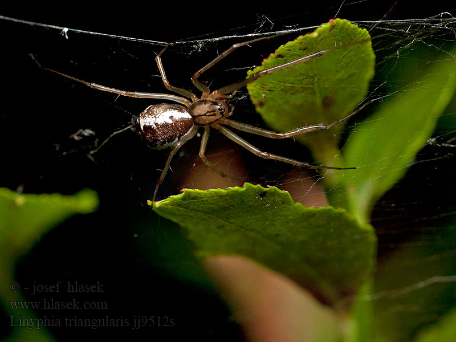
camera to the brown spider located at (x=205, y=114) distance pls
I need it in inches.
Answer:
0.9 in
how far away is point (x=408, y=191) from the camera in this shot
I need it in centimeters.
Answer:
1.7 cm
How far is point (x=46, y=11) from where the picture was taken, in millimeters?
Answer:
19 mm
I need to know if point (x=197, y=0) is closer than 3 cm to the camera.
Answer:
Yes
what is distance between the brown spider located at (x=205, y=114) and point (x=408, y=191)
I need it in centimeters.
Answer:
1.3 cm
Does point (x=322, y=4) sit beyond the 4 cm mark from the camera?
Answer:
No
